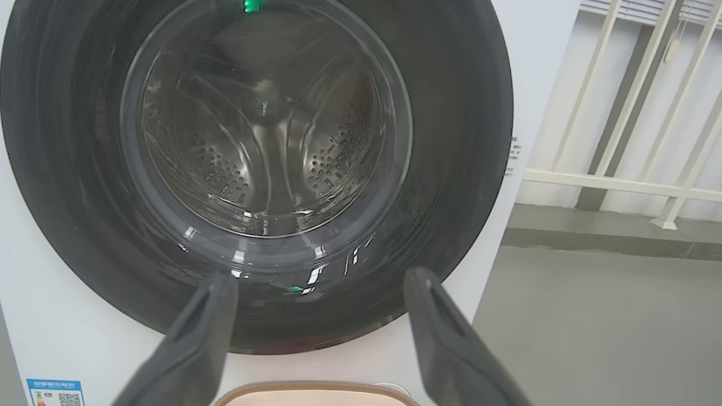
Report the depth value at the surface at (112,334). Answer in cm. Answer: The depth is 48.0 centimeters.
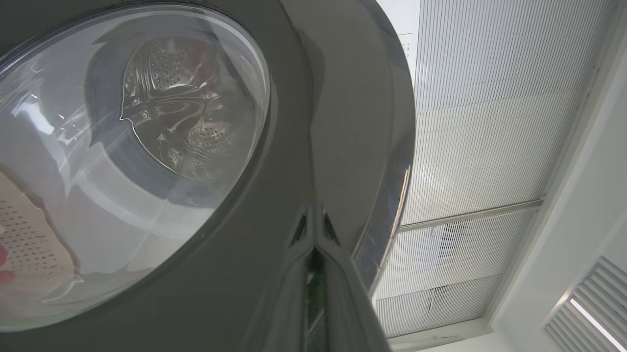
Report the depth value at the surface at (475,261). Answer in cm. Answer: The depth is 196.7 centimeters.
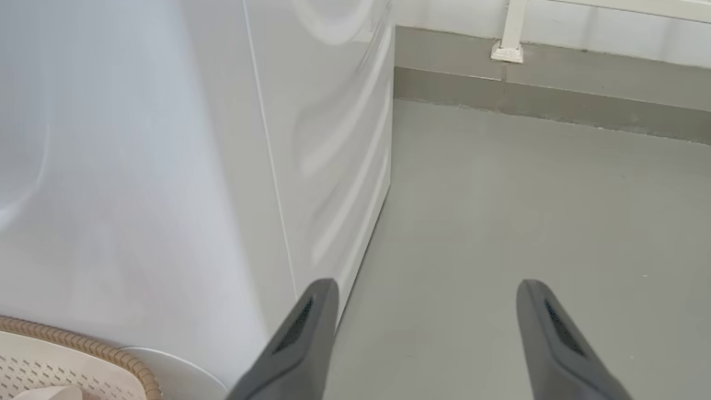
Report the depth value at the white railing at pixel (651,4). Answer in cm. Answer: The depth is 92.0 centimeters.
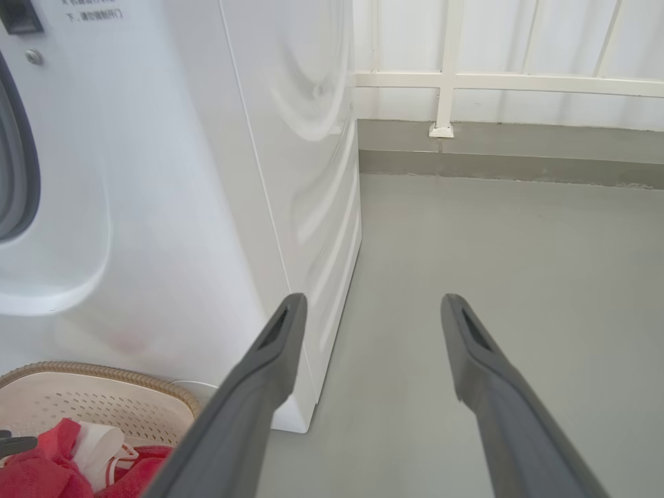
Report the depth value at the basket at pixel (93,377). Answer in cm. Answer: The depth is 39.5 centimeters.
